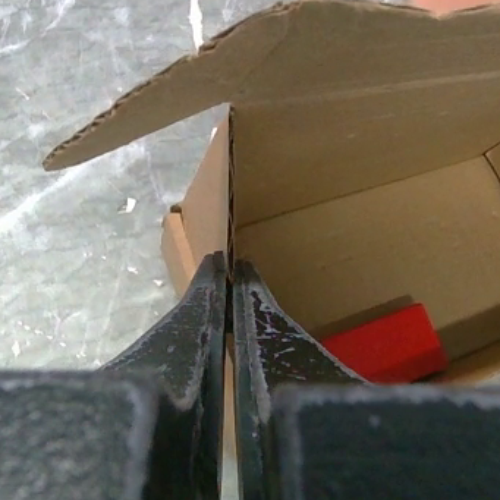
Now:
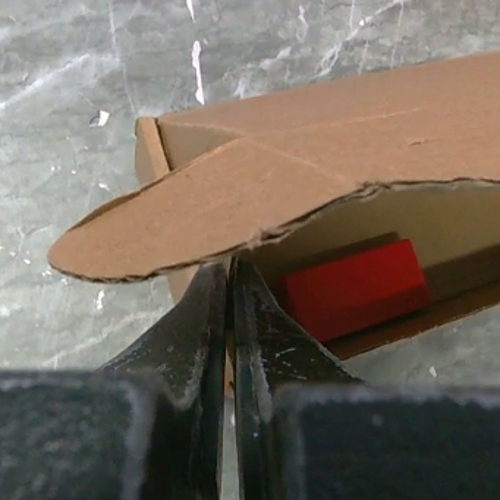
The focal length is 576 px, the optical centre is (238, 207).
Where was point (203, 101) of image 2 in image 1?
hidden
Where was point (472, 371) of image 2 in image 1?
hidden
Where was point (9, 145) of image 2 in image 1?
[44, 235]
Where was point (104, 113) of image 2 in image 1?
[131, 200]
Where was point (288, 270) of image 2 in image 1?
hidden
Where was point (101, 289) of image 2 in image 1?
hidden
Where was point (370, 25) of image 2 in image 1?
hidden
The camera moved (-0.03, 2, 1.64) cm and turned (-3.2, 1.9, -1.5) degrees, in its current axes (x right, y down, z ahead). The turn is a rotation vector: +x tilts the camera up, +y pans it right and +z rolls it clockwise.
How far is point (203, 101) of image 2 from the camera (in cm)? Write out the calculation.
In image 1: hidden, so can't triangulate
Depth ≈ 24.9 cm
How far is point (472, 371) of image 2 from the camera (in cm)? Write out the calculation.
In image 1: hidden, so can't triangulate
Depth ≈ 24.3 cm
